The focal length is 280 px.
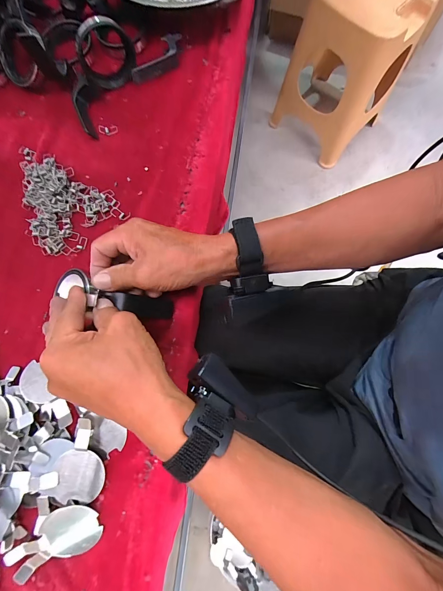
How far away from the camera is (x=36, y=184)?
0.357 m

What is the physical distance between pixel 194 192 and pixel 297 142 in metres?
0.892

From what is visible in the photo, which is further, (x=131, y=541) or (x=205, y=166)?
(x=205, y=166)

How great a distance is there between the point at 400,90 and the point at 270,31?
0.532 m

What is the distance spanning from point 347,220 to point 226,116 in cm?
24.0

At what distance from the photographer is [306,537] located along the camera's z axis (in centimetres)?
19.0

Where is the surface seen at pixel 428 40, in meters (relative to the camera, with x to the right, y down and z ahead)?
(0.737, -0.906, 0.996)

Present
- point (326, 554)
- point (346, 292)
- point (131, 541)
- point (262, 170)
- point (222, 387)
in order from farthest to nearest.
point (262, 170) → point (346, 292) → point (131, 541) → point (222, 387) → point (326, 554)

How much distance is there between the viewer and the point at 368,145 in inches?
42.95

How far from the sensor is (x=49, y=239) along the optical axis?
34.9cm

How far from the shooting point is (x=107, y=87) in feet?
1.275

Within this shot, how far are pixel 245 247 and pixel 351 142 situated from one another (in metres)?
1.056

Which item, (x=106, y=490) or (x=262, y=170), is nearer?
(x=106, y=490)

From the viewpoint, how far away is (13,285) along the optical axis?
344 millimetres

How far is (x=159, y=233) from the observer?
10.70 inches

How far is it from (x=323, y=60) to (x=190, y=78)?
88.6cm

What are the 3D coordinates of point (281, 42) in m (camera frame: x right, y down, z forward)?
(0.218, -0.921, 1.020)

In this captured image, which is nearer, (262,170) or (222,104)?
(222,104)

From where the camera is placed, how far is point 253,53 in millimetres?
954

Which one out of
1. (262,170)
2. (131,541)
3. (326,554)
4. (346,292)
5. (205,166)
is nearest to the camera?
(326,554)

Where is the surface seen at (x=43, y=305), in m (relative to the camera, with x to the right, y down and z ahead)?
(-0.218, 0.012, 0.342)

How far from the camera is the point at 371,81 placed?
83.5 centimetres

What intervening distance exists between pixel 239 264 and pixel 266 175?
914 mm
